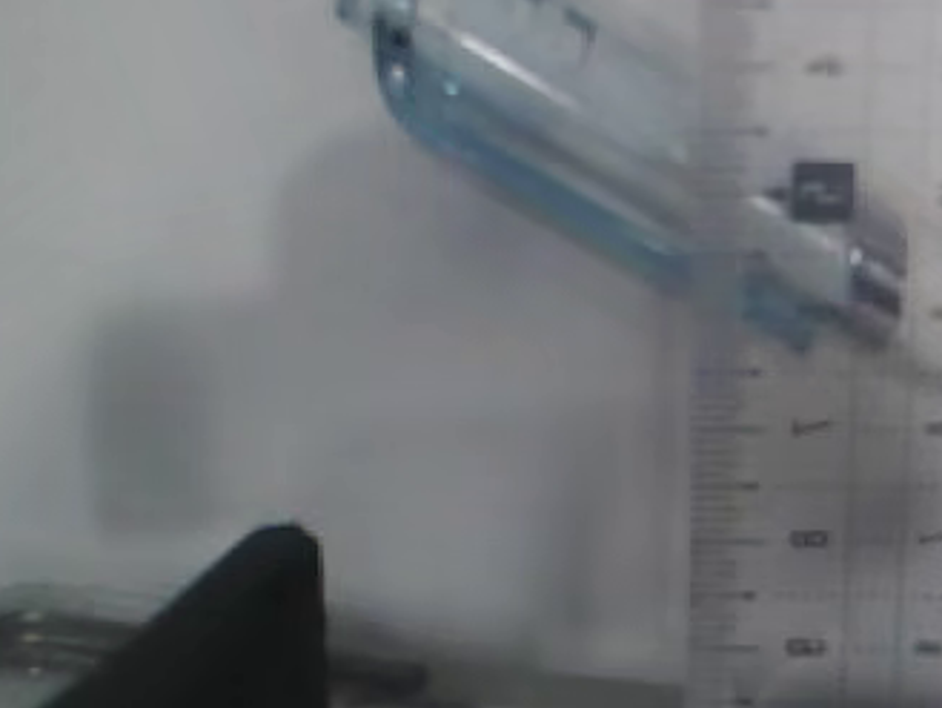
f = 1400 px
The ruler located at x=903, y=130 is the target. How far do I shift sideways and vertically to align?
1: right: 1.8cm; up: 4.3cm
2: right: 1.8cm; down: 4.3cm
1
